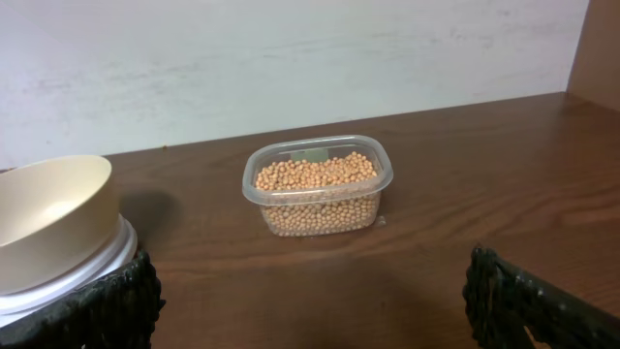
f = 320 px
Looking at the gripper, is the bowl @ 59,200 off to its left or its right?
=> Pretty sure it's left.
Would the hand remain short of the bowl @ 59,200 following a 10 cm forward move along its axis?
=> yes
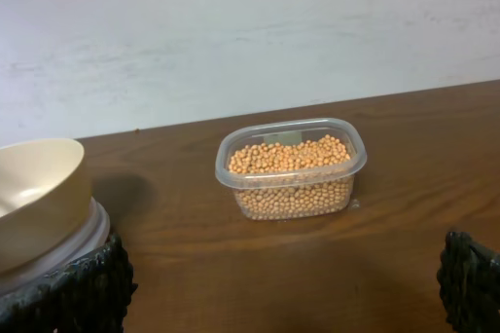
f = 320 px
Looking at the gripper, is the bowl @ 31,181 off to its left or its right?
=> Pretty sure it's left.
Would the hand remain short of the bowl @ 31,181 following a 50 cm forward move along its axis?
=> no
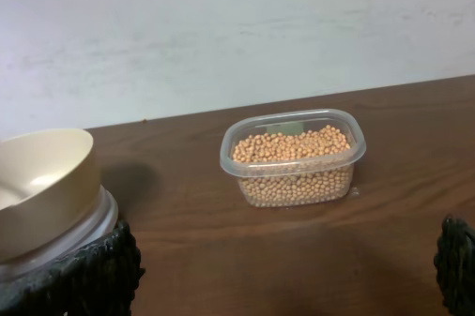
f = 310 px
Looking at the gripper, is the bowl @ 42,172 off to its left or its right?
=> Pretty sure it's left.
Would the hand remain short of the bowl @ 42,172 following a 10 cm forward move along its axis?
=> yes
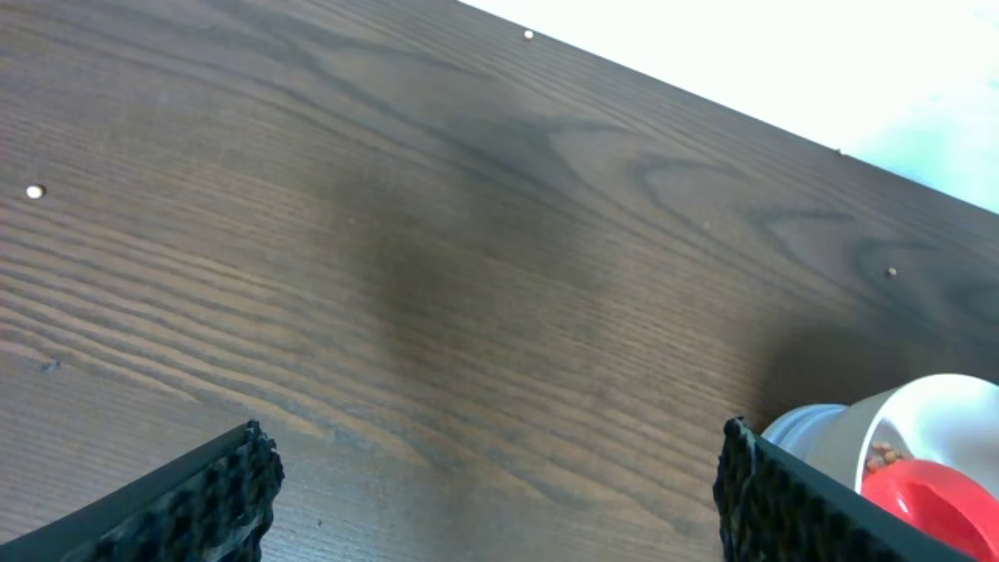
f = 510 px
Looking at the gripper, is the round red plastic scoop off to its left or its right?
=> Pretty sure it's right.
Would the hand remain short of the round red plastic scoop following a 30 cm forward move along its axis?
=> no
